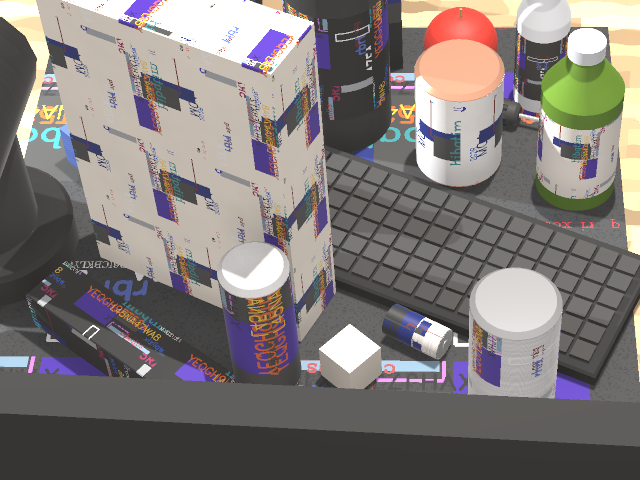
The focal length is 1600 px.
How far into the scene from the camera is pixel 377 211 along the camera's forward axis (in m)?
1.340

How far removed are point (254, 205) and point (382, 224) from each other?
0.623ft

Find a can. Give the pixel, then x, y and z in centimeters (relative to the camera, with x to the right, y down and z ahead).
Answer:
(514, 334), at (13.6, 6.6, 111.9)

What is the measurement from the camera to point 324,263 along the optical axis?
126.1 centimetres

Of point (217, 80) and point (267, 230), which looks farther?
point (267, 230)

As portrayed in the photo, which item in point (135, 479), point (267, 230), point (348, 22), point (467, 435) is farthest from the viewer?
point (348, 22)

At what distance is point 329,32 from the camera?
1.305 meters

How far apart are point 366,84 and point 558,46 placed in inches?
6.66

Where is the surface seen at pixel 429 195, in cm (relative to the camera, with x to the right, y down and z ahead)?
(9.2, -3.7, 134.9)

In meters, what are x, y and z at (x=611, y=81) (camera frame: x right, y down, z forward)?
(0.231, -0.125, 1.266)

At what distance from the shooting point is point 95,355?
1.254m

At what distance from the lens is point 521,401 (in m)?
0.616

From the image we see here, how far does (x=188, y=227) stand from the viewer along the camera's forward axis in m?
1.242

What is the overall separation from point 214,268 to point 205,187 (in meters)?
0.097

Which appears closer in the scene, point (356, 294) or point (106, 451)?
point (106, 451)

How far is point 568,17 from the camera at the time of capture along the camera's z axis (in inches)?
53.57

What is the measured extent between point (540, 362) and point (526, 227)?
200 mm

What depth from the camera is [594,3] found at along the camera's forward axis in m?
1.523
